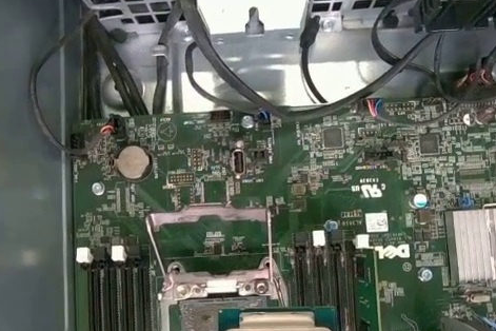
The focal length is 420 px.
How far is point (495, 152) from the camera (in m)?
0.251
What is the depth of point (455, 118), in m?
0.255
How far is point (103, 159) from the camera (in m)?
0.259
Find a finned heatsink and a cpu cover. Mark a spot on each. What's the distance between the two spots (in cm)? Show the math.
Finned heatsink: at (491, 241), depth ≈ 23.7 cm
Cpu cover: at (212, 212), depth ≈ 25.4 cm
Difference across the image ≈ 16.2 cm
Depth difference = 25.4 − 23.7 = 1.7 cm
Distance = √(difference across the image² + depth difference²) = √(16.2² + 1.7²) = 16.3 cm
